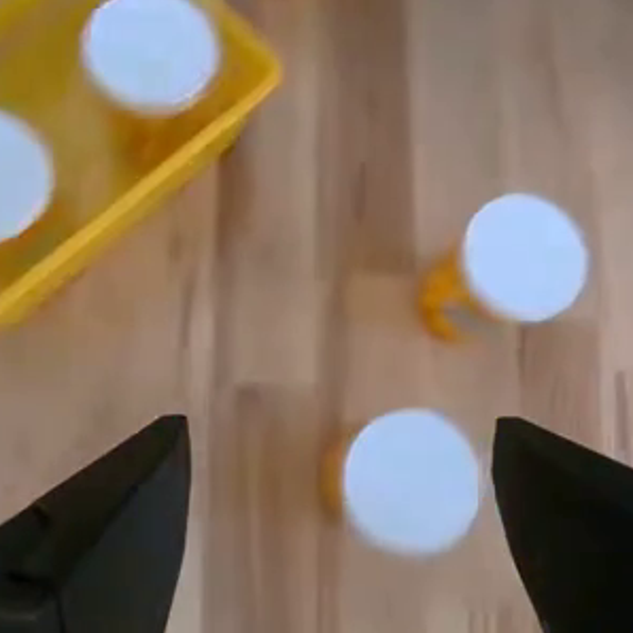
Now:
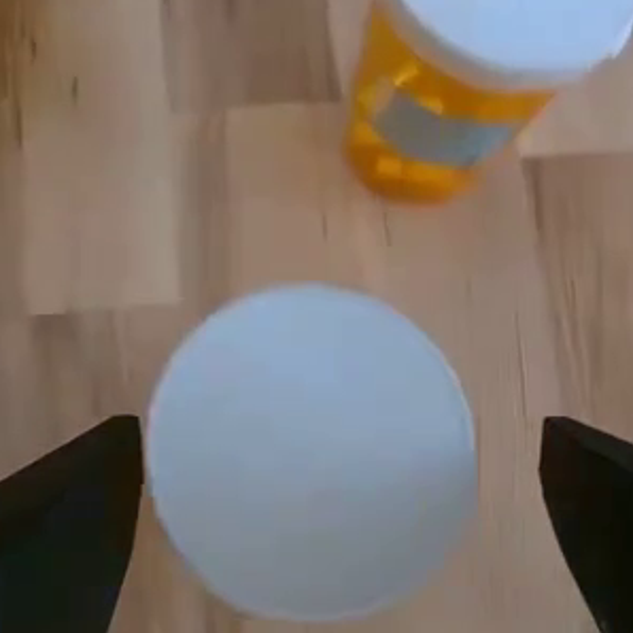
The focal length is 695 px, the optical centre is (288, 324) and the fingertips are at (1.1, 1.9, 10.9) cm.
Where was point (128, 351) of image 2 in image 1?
[289, 411]
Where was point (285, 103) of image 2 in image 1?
[385, 275]
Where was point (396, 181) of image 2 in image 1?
[445, 331]
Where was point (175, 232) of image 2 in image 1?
[317, 345]
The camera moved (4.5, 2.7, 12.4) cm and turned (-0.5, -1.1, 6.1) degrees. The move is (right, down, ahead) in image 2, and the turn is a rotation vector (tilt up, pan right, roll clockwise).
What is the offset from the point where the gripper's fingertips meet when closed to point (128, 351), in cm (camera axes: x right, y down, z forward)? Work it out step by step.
Match in image 1: (289, 411)
Lens distortion: small
Corrected for the turn = (289, 411) rotated by (0.5, 1.1, -6.1) degrees = (311, 404)
Disparity in x = 311 − 128 = 183 px
Pixels from centre = 311 − 288 = 23 px
Depth = (focal length × move right − pixels from centre × move ahead) ÷ disparity = (695 × 4.5 − 23 × 12.4) ÷ 183 = (3127.5 − 285.2) ÷ 183 = 2842.3 ÷ 183 = 15.5 cm
Right of the camera = (x − centre x) × depth ÷ focal length = (128 − 288) × 15.5 ÷ 695 = -3.6 cm
Down from the camera = (y − centre y) × depth ÷ focal length = (351 − 324) × 15.5 ÷ 695 = 0.6 cm
Offset = (right, down, depth) − fingertips = (-3.6, 0.6, 15.5) − (1.1, 1.9, 10.9) = (-4.7, -1.3, 4.6) cm
Is that point where the fingertips would close? no
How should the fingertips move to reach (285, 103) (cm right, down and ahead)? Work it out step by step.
Match in image 1: (385, 275)
Lens distortion: small
Corrected for the turn = (385, 275) rotated by (0.5, 1.1, -6.1) degrees = (393, 258)
Disparity in y = 258 − 103 = 155 px
Pixels from centre = 258 − 324 = -66 px
Depth = (focal length × move down − pixels from centre × move ahead) ÷ disparity = (695 × 2.7 − (-66) × 12.4) ÷ 155 = (1876.5 − (-818.4)) ÷ 155 = 2694.9 ÷ 155 = 17.4 cm
Right of the camera = (x − centre x) × depth ÷ focal length = (285 − 288) × 17.4 ÷ 695 = -0.1 cm
Down from the camera = (y − centre y) × depth ÷ focal length = (103 − 324) × 17.4 ÷ 695 = -5.5 cm
Offset = (right, down, depth) − fingertips = (-0.1, -5.5, 17.4) − (1.1, 1.9, 10.9) = (-1.2, -7.4, 6.5) cm
Is that point where the fingertips would close? no
